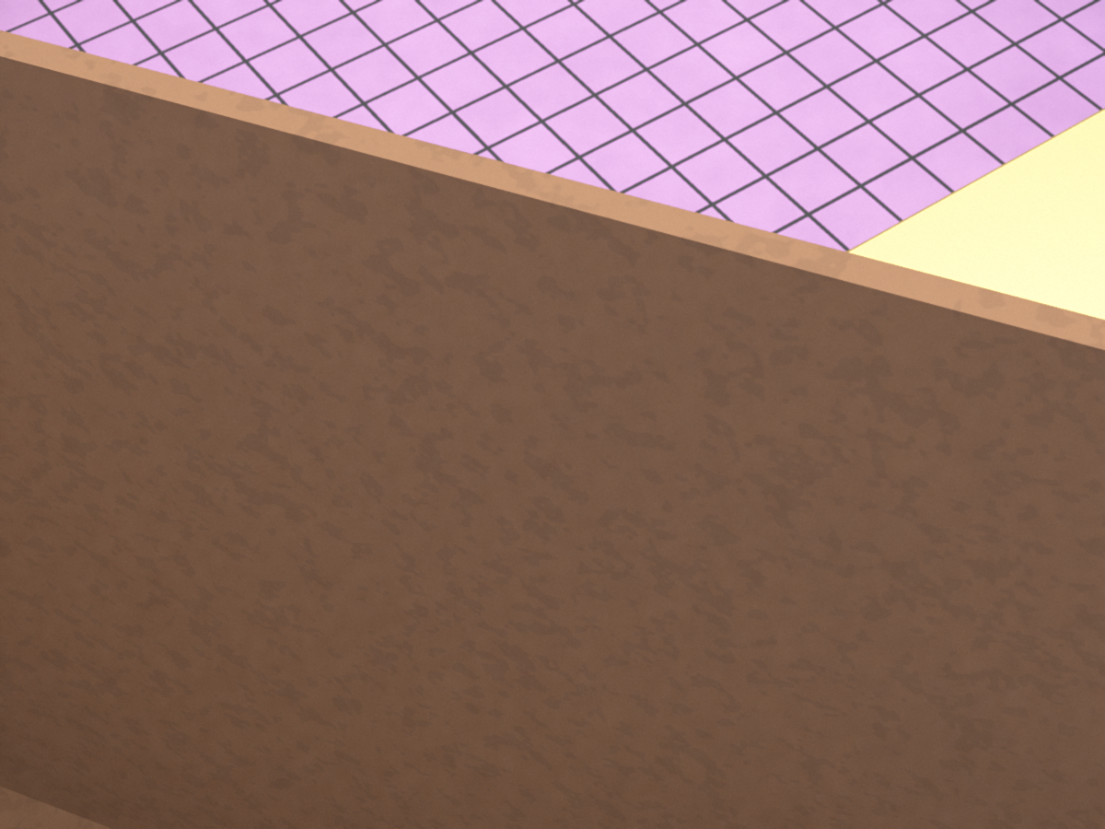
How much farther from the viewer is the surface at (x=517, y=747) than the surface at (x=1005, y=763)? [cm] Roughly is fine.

~5 cm

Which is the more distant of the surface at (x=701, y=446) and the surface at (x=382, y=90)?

The surface at (x=382, y=90)

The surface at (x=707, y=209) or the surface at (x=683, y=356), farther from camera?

The surface at (x=707, y=209)

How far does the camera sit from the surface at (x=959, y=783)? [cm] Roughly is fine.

~27 cm

